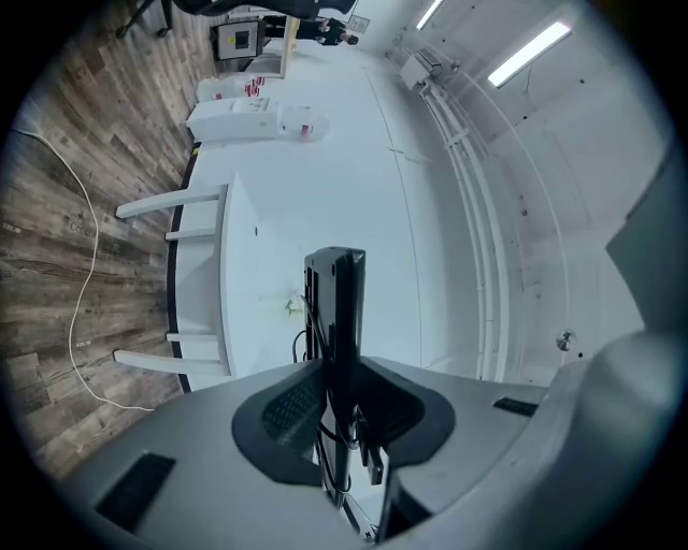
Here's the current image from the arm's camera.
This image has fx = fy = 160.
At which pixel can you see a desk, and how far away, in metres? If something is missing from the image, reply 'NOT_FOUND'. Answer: [241, 289], 0.71 metres
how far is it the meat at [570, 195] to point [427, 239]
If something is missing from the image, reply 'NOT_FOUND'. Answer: NOT_FOUND
